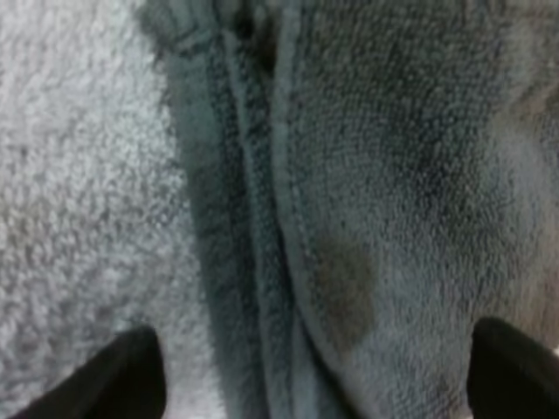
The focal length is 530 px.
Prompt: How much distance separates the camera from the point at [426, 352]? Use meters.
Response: Maybe 0.139 meters.

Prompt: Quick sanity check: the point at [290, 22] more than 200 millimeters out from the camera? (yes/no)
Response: No

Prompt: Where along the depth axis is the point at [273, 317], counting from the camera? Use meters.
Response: It's roughly 0.127 meters from the lens.

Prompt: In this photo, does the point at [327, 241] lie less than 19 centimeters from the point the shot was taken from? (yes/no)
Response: Yes

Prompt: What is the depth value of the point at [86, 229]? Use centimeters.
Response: It's roughly 9.9 centimeters from the lens.

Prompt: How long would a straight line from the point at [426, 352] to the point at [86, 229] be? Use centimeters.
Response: About 9.0 centimeters apart.

